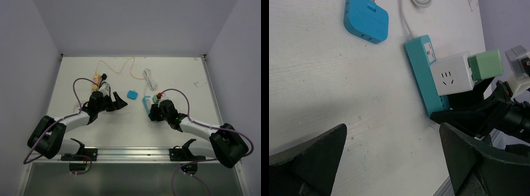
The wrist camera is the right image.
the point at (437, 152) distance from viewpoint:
34.7 centimetres
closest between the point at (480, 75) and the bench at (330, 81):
the bench at (330, 81)
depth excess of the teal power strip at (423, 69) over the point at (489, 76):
4.1 centimetres
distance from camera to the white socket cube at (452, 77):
25.7 centimetres
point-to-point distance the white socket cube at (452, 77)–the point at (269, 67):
23.6 centimetres
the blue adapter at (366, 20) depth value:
22.0 centimetres
